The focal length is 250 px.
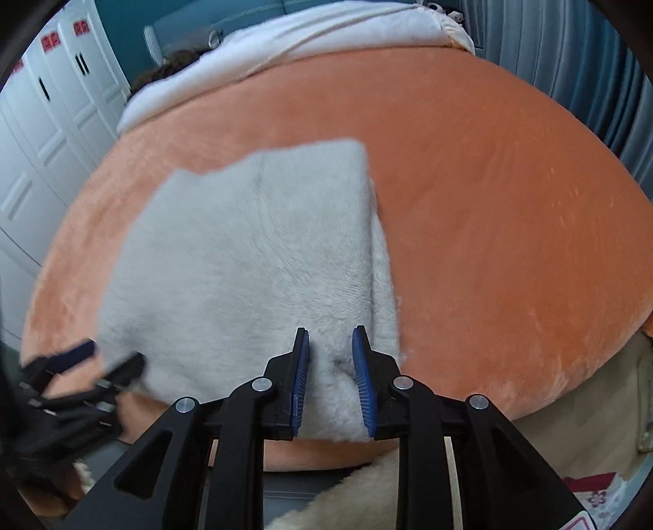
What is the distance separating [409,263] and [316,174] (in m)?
0.103

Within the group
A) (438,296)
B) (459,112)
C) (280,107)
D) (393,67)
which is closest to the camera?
(438,296)

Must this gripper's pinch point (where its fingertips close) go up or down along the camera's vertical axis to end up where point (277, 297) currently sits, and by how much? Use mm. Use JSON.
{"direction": "up", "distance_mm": 23}

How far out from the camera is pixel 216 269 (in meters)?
0.159

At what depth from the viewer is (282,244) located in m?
0.160

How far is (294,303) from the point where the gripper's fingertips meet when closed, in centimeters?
3.0

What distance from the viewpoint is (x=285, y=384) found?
0.262 ft

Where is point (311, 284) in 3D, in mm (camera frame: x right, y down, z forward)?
(-10, 6, 143)

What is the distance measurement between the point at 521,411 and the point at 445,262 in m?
0.140

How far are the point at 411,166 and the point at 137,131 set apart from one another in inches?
40.49

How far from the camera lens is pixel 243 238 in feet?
0.552

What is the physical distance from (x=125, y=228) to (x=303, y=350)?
394 mm

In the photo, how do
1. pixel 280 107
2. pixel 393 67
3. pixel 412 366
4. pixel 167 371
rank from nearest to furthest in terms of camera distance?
pixel 167 371, pixel 412 366, pixel 280 107, pixel 393 67

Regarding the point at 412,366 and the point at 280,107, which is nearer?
the point at 412,366

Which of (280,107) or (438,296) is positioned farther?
(280,107)

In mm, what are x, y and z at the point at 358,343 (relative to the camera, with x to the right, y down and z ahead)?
(13, 30, 104)

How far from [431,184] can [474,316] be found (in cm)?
15.0

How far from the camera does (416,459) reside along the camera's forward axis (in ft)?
0.149

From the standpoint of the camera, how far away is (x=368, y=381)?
81 millimetres

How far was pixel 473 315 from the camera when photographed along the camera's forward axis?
170 millimetres

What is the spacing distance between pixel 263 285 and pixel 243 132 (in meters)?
0.367

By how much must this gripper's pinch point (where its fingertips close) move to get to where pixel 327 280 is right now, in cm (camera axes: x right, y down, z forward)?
(-0.2, -3.3, 1.3)

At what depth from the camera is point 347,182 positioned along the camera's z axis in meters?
0.172

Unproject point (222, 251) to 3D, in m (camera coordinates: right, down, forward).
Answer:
(-0.074, -0.015, 0.165)

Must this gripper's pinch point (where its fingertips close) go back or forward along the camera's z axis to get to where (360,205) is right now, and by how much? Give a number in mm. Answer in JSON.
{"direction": "forward", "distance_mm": 32}

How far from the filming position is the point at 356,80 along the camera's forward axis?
0.462 metres

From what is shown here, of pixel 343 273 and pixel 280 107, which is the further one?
pixel 280 107
